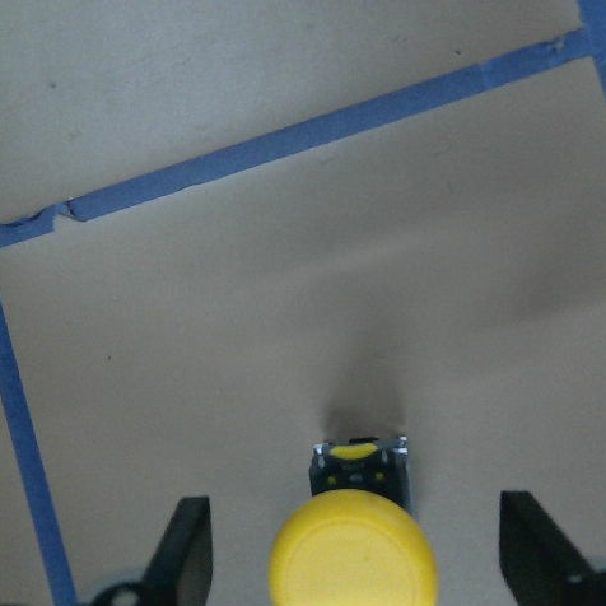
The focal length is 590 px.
1. How far would my fingertips travel in a straight line to get to the yellow button at pixel (350,553), in inches?
0.4
